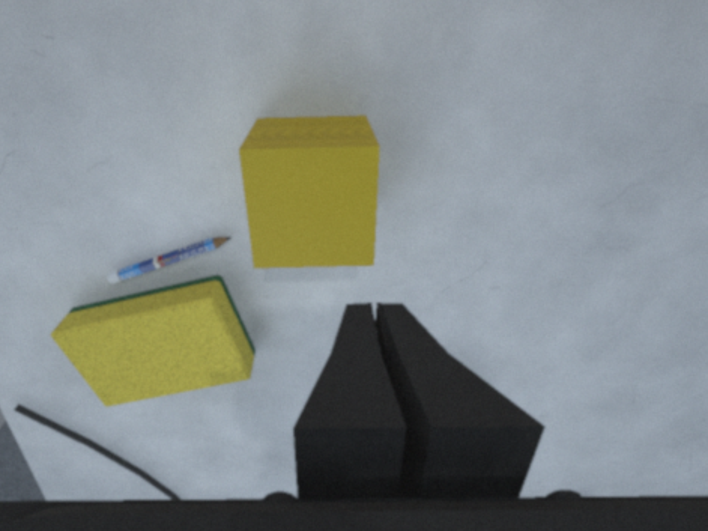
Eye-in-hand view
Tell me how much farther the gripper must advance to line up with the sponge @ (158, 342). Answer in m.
About 0.128 m.
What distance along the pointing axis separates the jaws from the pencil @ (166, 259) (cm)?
About 14.7 cm.
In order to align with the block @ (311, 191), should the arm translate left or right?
Left.
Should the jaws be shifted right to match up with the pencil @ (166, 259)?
No.
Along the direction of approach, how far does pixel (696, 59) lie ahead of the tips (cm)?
About 15.3 cm.
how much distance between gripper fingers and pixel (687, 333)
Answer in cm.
About 32.9 cm.
